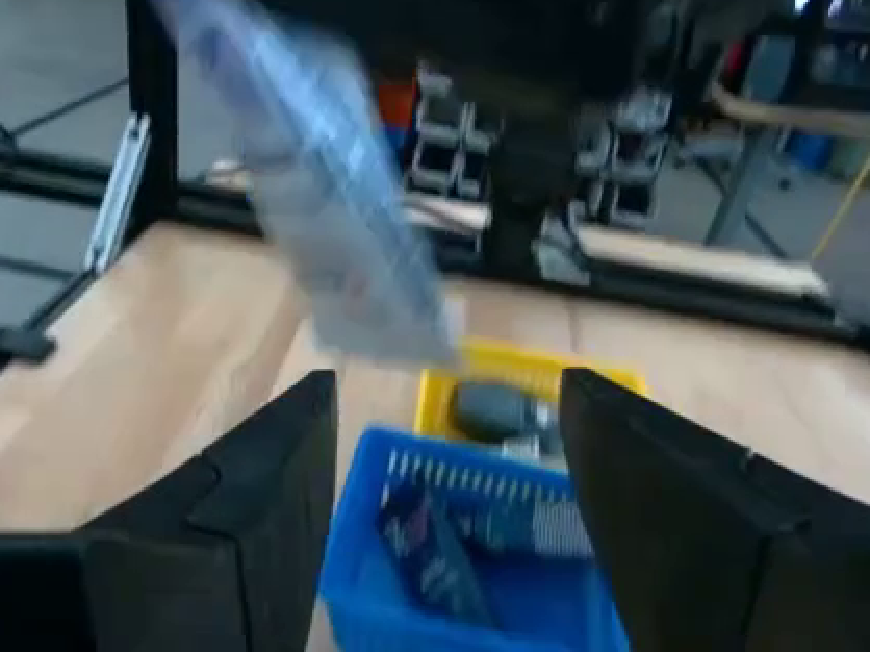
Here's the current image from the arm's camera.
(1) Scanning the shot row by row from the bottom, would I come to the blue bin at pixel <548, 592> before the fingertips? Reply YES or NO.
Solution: YES.
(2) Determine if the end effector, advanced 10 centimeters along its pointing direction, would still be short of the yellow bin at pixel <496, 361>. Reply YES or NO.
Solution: YES
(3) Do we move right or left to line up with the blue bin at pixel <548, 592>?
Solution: I'm going with right.
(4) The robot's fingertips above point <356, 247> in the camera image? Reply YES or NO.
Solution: NO.
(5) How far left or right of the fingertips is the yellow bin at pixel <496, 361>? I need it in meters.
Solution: I'd say 0.069 meters right.
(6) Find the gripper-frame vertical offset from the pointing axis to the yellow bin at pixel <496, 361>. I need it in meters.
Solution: It's 0.163 meters down in the gripper's frame.
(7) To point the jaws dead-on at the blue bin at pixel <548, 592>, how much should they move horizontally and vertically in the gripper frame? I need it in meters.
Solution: Go 0.078 meters right and 0.227 meters down.
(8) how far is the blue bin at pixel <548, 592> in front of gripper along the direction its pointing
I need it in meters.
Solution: Roughly 0.182 meters ahead of the tips.
